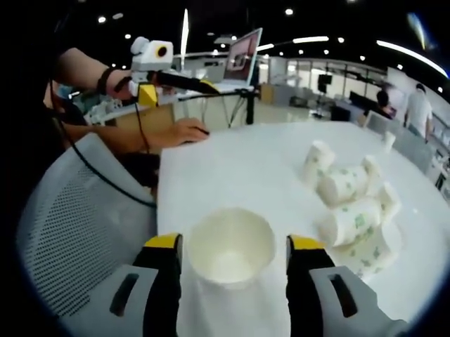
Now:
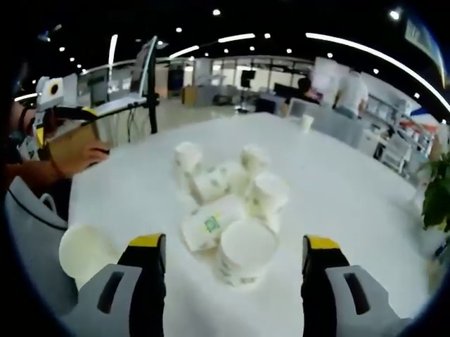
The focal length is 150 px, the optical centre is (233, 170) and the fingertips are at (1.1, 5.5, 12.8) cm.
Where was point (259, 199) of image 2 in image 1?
[385, 205]
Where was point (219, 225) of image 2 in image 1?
[364, 223]
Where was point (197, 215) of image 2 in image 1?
[348, 212]
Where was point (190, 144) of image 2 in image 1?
[322, 144]
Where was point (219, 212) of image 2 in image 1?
[365, 211]
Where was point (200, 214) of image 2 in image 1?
[350, 211]
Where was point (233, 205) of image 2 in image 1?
[373, 207]
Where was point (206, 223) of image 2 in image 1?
[356, 220]
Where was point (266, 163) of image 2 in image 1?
[380, 175]
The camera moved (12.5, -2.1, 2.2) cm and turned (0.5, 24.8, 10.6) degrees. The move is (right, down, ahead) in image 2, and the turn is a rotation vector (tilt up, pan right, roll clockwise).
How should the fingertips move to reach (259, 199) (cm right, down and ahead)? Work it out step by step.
Same point in image 1: (385, 205)
Lens distortion: too large to triangulate
Depth by eye ≈ 19.1 cm
Right of the camera = (x - centre x) · depth / focal length = (259 - 233) · 19.1 / 150 = 3.3 cm
Down from the camera = (y - centre y) · depth / focal length = (199 - 170) · 19.1 / 150 = 3.7 cm
From the fingertips = (right, down, depth) - fingertips = (3.3, 3.7, 19.1) - (1.1, 5.5, 12.8) = (2.2, -1.8, 6.3) cm
Is that point where the fingertips would close? no
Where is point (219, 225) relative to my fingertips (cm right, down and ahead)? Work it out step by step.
Same point in image 1: (364, 223)
Lens distortion: too large to triangulate
Depth by eye ≈ 16.5 cm
Right of the camera ≈ -1.5 cm
Down from the camera ≈ 6.4 cm
From the fingertips = (right, down, depth) - fingertips = (-1.5, 6.4, 16.5) - (1.1, 5.5, 12.8) = (-2.6, 0.9, 3.7) cm
Is that point where the fingertips would close? no
